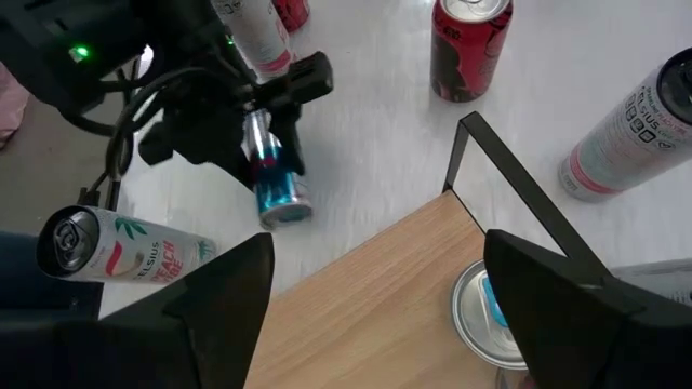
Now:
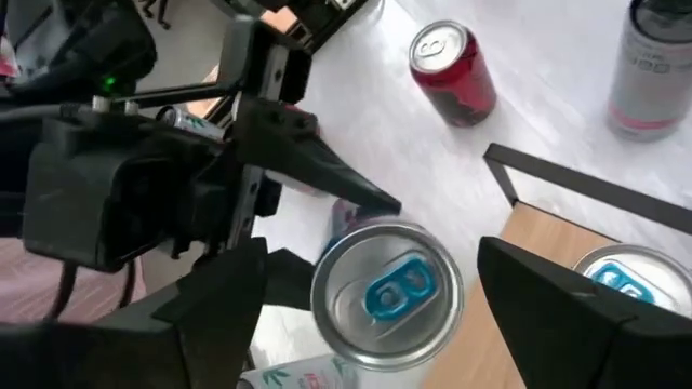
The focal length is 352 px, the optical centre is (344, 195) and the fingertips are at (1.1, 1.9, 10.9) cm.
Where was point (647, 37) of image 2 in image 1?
[660, 100]
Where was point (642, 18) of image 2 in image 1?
[666, 83]
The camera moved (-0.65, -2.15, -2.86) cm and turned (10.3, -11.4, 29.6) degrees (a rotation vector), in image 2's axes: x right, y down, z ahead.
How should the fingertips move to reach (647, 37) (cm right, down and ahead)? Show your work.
Same point in image 1: (660, 100)
Lens distortion: small
With the camera's turn undone = (660, 100) rotated by (-10.3, 11.4, -29.6) degrees = (686, -27)
Disparity in y = -27 - 37 = -64 px
Pixels from centre = -27 - 195 = -222 px
Depth = (focal length * move down - pixels from centre * move ahead) / disparity = (352 * (-2.15) - (-222) * (-2.86)) / (-64) = (-756.8 - 634.92) / (-64) = -1391.72 / (-64) = 21.7 cm
Right of the camera ≈ 18.9 cm
Down from the camera ≈ -9.9 cm
From the fingertips = (right, down, depth) - fingertips = (18.9, -9.9, 21.7) - (1.1, 1.9, 10.9) = (17.8, -11.8, 10.8) cm
Would closing now pinch that exact spot? no
